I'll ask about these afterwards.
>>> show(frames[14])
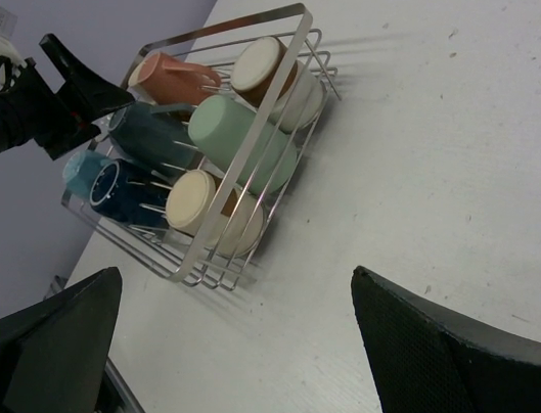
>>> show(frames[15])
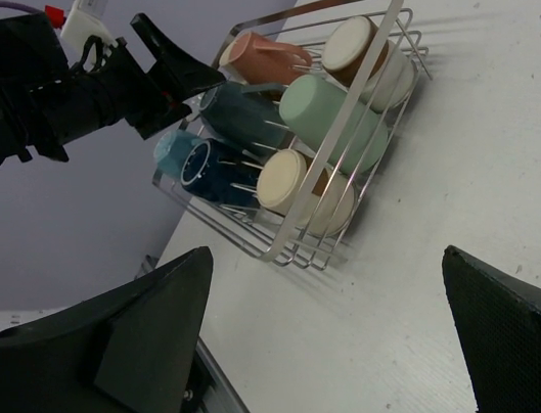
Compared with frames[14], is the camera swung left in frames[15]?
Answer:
yes
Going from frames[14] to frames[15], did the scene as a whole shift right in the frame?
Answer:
yes
